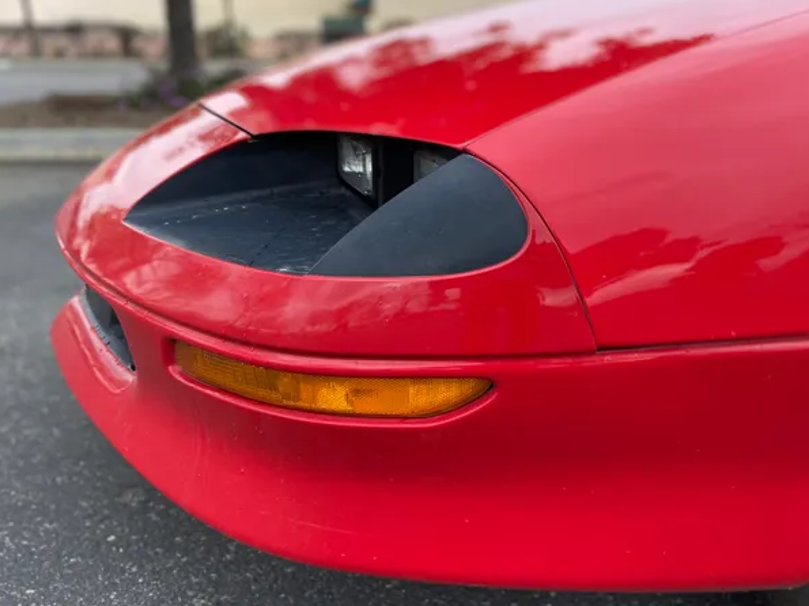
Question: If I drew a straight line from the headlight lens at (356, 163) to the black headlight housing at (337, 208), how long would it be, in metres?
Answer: 0.066 metres.

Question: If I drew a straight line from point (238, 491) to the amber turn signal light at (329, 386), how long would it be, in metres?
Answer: 0.185 metres.

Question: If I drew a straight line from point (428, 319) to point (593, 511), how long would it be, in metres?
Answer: 0.286 metres.

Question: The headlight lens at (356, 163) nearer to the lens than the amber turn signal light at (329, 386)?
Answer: Nope.

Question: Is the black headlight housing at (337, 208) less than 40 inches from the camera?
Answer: Nope.

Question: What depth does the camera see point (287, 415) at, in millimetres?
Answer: 1193 millimetres.

